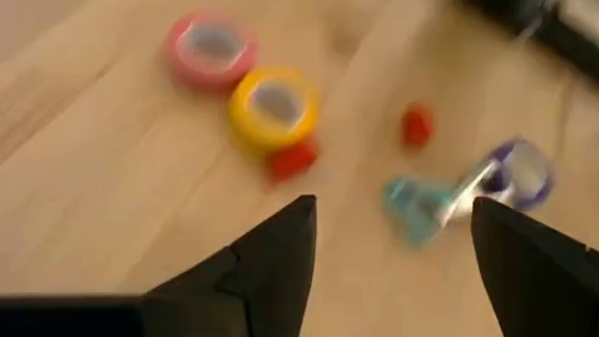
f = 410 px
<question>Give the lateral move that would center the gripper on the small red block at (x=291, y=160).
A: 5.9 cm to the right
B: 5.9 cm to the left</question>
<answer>B</answer>
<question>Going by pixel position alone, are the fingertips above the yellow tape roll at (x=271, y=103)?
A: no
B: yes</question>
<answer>A</answer>
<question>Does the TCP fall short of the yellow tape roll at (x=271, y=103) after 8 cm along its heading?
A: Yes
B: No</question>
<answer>A</answer>
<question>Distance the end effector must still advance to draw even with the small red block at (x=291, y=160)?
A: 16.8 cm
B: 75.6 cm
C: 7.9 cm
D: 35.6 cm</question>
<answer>A</answer>
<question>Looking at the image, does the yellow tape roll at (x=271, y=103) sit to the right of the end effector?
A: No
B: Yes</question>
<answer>A</answer>
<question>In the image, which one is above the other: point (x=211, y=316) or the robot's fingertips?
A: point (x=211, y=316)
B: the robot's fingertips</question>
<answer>B</answer>
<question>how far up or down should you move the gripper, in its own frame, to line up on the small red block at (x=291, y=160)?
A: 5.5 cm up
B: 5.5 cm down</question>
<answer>B</answer>
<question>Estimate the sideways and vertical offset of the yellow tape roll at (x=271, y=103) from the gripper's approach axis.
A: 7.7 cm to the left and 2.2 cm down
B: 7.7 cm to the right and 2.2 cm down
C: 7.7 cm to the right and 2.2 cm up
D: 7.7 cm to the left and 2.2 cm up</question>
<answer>A</answer>
